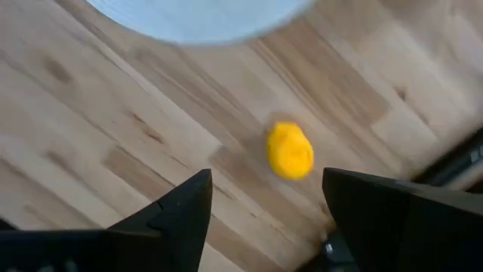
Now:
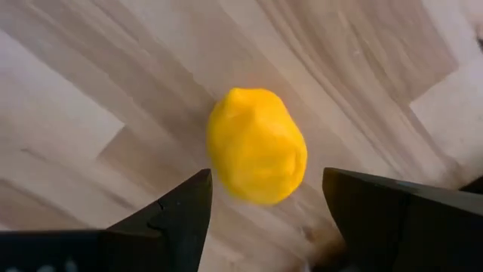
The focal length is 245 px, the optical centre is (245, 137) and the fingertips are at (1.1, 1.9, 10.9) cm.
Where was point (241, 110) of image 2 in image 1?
[281, 131]
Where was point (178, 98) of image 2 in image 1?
[249, 129]
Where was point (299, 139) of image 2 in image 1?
[308, 144]
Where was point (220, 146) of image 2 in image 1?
[273, 148]
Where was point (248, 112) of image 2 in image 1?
[285, 133]
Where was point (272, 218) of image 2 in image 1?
[298, 195]
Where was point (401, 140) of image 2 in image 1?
[369, 146]
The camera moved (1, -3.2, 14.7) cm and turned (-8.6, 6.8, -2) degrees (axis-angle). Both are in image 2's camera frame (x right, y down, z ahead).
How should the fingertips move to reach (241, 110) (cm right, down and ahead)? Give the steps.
Same point in image 1: (281, 131)
Lens distortion: small
Corrected for the turn = (281, 131) rotated by (8.6, -6.8, 2) degrees = (253, 95)
Shift in y = 95 − 110 = -15 px
Pixels from centre = 95 − 137 = -42 px
Depth = (focal length × move down − pixels from centre × move ahead) ÷ shift = (245 × (-3.2) − (-42) × 14.7) ÷ (-15) = (-784 − (-617.4)) ÷ (-15) = -166.6 ÷ (-15) = 11.1 cm
Right of the camera = (x − centre x) × depth ÷ focal length = (241 − 245) × 11.1 ÷ 245 = -0.2 cm
Down from the camera = (y − centre y) × depth ÷ focal length = (110 − 137) × 11.1 ÷ 245 = -1.2 cm
Offset = (right, down, depth) − fingertips = (-0.2, -1.2, 11.1) − (1.1, 1.9, 10.9) = (-1.3, -3.1, 0.2) cm
Would closing now pinch that exact spot? no
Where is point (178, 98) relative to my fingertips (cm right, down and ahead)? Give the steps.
Same point in image 1: (249, 129)
Lens distortion: small
Corrected for the turn = (249, 129) rotated by (8.6, -6.8, 2) degrees = (221, 91)
Shift in x = 221 − 178 = 43 px
Pixels from centre = 221 − 245 = -24 px
Depth = (focal length × move right − pixels from centre × move ahead) ÷ shift = (245 × 1 − (-24) × 14.7) ÷ 43 = (245 − (-352.8)) ÷ 43 = 597.8 ÷ 43 = 13.9 cm
Right of the camera = (x − centre x) × depth ÷ focal length = (178 − 245) × 13.9 ÷ 245 = -3.8 cm
Down from the camera = (y − centre y) × depth ÷ focal length = (98 − 137) × 13.9 ÷ 245 = -2.2 cm
Offset = (right, down, depth) − fingertips = (-3.8, -2.2, 13.9) − (1.1, 1.9, 10.9) = (-4.9, -4.1, 3.0) cm
Would closing now pinch that exact spot? no
